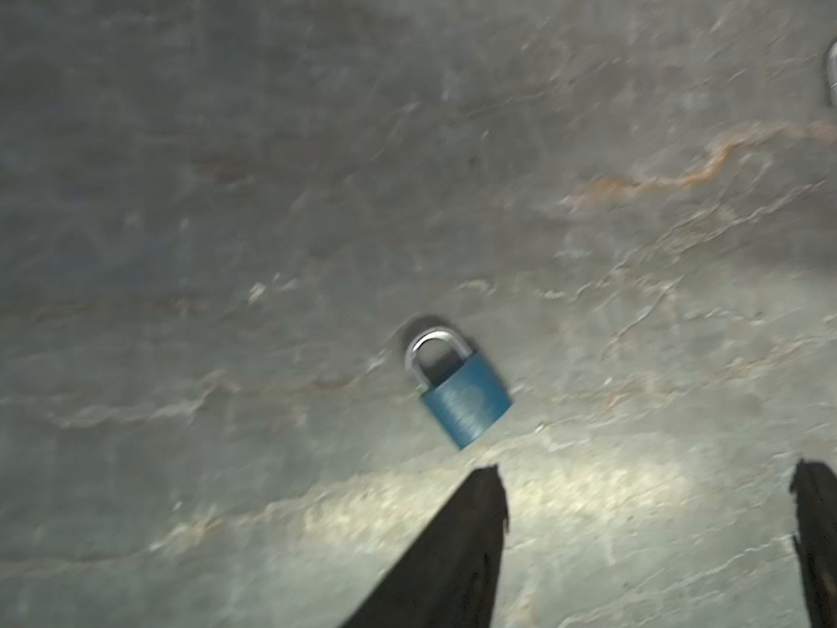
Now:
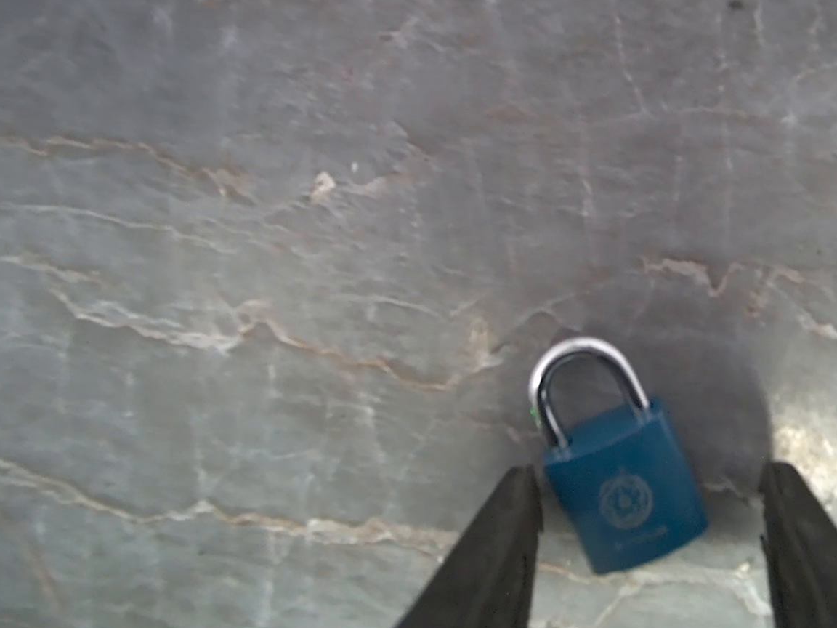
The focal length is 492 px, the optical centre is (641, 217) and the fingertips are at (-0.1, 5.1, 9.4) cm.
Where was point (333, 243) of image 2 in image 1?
[267, 323]
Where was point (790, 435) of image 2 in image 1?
[543, 349]
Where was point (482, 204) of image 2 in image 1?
[358, 279]
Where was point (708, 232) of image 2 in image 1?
[483, 263]
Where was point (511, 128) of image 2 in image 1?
[369, 236]
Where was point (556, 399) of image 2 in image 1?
[422, 365]
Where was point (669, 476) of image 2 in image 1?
[489, 382]
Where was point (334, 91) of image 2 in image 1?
[259, 239]
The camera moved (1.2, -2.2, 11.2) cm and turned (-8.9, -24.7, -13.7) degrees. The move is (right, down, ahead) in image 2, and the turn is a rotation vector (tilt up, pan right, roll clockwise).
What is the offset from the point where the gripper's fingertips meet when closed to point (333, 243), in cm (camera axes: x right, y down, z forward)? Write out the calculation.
Match in image 1: (267, 323)
Lens distortion: small
Corrected for the turn = (267, 323) rotated by (8.9, 24.7, 13.7) degrees = (529, 181)
Disparity in x = 529 − 333 = 196 px
Pixels from centre = 529 − 641 = -112 px
Depth = (focal length × move right − pixels from centre × move ahead) ÷ disparity = (492 × 1.2 − (-112) × 11.2) ÷ 196 = (590.4 − (-1254.4)) ÷ 196 = 1844.8 ÷ 196 = 9.4 cm
Right of the camera = (x − centre x) × depth ÷ focal length = (333 − 641) × 9.4 ÷ 492 = -5.9 cm
Down from the camera = (y − centre y) × depth ÷ focal length = (243 − 217) × 9.4 ÷ 492 = 0.5 cm
From the fingertips = (right, down, depth) − fingertips = (-5.9, 0.5, 9.4) − (-0.1, 5.1, 9.4) = (-5.8, -4.6, 0.0) cm
Would closing now pinch that exact spot? no
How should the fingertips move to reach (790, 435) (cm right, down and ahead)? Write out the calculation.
Match in image 1: (543, 349)
Lens distortion: small
Corrected for the turn = (543, 349) rotated by (8.9, 24.7, 13.7) degrees = (738, 268)
Disparity in y = 268 − 435 = -167 px
Pixels from centre = 268 − 217 = 51 px
Depth = (focal length × move down − pixels from centre × move ahead) ÷ disparity = (492 × (-2.2) − 51 × 11.2) ÷ (-167) = (-1082.4 − 571.2) ÷ (-167) = -1653.6 ÷ (-167) = 9.9 cm
Right of the camera ≈ 3.0 cm
Down from the camera ≈ 4.1 cm
From the fingertips = (right, down, depth) − fingertips = (3.0, 4.1, 9.9) − (-0.1, 5.1, 9.4) = (3.1, -1.0, 0.5) cm
Would closing now pinch that exact spot? maybe
